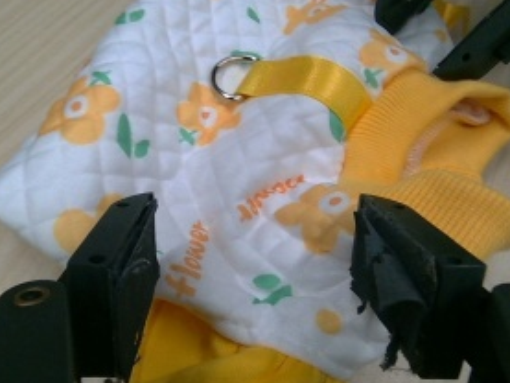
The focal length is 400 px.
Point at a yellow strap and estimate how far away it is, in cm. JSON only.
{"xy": [308, 76], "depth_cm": 13.8}
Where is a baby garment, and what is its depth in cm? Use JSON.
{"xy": [256, 166], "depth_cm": 13.3}
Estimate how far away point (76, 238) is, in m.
0.117
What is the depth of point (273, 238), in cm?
11.9
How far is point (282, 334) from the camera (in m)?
0.101
